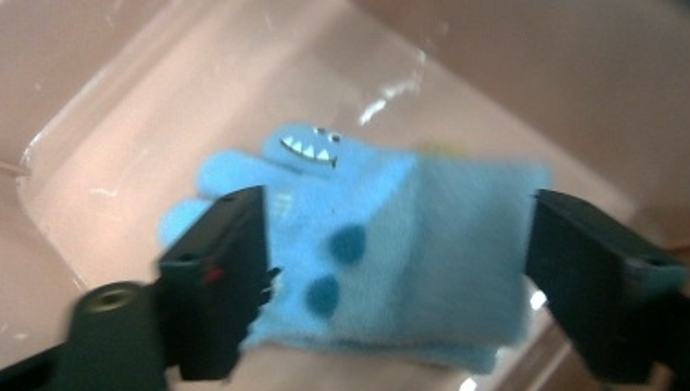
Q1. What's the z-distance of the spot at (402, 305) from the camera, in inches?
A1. Looks like 5in.

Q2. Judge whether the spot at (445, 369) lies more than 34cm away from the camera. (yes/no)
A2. no

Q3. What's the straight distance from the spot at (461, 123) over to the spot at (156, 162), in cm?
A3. roughly 14cm

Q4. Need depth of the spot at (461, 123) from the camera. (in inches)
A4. It's roughly 7in from the lens.

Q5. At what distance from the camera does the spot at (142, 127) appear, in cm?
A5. The depth is 19cm.

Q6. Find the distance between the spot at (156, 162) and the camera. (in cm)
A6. Around 18cm.

